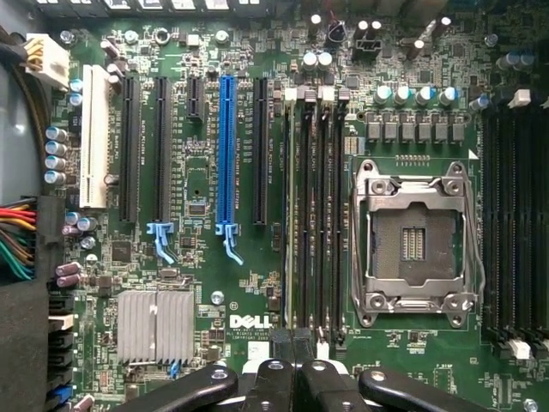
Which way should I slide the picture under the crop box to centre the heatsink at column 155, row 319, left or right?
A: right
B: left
A
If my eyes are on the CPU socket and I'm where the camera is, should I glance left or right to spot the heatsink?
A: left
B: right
A
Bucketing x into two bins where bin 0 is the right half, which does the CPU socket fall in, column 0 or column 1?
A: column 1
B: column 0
B
